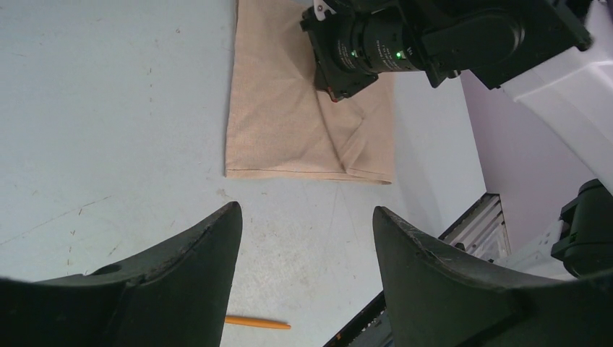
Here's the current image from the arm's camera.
[INFO] lateral gap from the gripper to the cloth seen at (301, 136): Left by 7 mm.
[INFO] the cloth approach depth from the gripper tips: 236 mm.
